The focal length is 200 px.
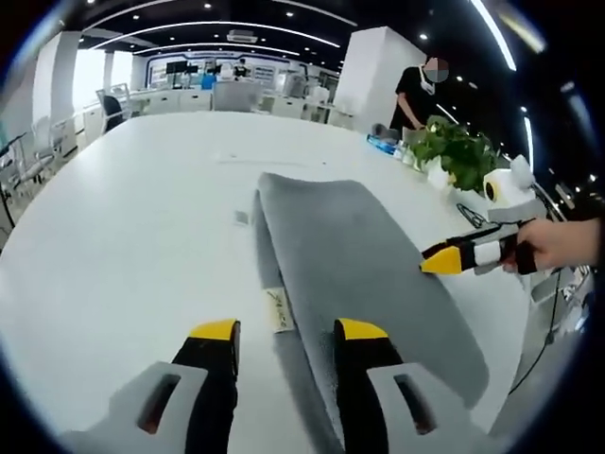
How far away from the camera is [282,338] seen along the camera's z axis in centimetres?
13.4

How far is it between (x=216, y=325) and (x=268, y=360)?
2.28 inches

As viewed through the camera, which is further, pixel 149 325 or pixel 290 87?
pixel 290 87

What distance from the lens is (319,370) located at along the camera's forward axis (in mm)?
113

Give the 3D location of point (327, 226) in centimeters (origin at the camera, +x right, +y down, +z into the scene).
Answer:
(3.4, -0.5, 22.3)

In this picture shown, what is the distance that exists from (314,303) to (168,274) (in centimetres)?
12.7

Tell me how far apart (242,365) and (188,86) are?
237.76 inches

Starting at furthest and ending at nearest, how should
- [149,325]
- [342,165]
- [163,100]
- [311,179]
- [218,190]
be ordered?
[163,100], [342,165], [311,179], [218,190], [149,325]

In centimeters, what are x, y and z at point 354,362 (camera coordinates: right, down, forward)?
(2.3, 5.3, 6.6)

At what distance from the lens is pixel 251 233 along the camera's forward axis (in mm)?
213

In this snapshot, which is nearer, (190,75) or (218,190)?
(218,190)

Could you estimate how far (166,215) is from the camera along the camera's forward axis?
199 millimetres

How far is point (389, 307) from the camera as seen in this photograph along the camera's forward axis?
0.16 meters

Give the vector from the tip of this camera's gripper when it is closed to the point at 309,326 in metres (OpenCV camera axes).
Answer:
(0.012, 0.021, 0.012)

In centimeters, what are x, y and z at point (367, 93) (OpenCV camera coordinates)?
(107.4, -210.2, 240.2)

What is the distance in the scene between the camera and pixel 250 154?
14.98 inches

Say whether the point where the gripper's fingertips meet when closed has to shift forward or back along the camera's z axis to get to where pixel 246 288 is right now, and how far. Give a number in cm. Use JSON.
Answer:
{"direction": "forward", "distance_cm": 3.6}

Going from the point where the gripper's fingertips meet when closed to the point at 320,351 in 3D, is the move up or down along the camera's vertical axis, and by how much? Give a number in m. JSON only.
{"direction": "down", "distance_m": 0.035}

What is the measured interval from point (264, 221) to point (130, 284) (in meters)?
0.16

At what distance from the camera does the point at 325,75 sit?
4.71 m

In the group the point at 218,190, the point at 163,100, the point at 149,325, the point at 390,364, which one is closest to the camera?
the point at 390,364

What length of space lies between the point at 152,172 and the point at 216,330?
0.31 meters

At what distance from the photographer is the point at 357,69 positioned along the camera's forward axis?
2.50 m

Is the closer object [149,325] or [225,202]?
[149,325]

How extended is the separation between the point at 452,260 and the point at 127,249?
34.1 cm

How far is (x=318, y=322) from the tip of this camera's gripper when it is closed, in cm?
3.0

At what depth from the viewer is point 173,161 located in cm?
30.2
